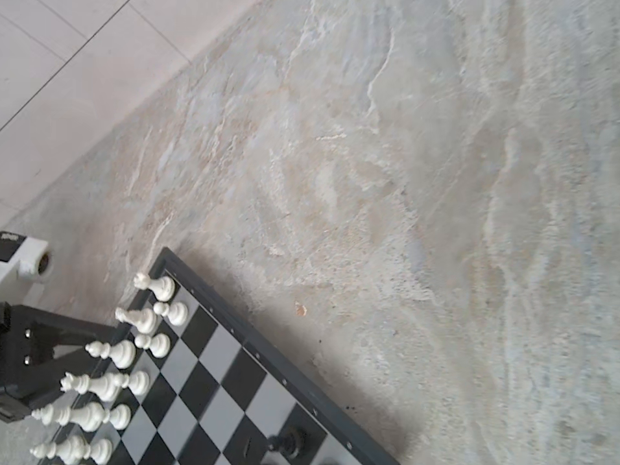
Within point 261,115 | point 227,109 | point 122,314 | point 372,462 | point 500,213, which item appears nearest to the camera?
point 372,462

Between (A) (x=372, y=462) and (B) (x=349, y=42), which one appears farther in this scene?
(B) (x=349, y=42)

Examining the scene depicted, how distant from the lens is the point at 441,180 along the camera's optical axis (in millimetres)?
280

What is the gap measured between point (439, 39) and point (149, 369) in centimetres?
32.2

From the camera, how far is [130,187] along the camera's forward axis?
18.61 inches

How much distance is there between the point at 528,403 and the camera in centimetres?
21.3

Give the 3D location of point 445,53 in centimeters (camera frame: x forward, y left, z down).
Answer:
(31.1, -9.6, -11.8)

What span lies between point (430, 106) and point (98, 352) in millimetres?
311

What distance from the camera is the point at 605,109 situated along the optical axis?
24.1 cm

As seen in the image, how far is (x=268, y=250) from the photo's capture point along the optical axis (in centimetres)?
33.9

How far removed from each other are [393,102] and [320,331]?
0.534 feet

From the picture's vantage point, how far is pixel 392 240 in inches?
11.18

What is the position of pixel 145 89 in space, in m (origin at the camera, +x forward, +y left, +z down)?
(0.536, 0.198, -0.159)

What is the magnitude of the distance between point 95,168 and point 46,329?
234 millimetres

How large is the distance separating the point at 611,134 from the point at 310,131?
8.10 inches

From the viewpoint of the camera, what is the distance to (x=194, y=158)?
1.404 ft

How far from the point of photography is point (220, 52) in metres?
0.47

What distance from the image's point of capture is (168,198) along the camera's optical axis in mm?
429

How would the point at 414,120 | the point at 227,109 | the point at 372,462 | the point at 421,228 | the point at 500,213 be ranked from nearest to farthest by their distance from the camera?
the point at 372,462, the point at 500,213, the point at 421,228, the point at 414,120, the point at 227,109

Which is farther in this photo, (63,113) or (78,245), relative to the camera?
(63,113)

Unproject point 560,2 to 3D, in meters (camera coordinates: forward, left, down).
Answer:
(0.277, -0.159, -0.135)

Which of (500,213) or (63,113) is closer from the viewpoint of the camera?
(500,213)

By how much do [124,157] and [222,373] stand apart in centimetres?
29.6
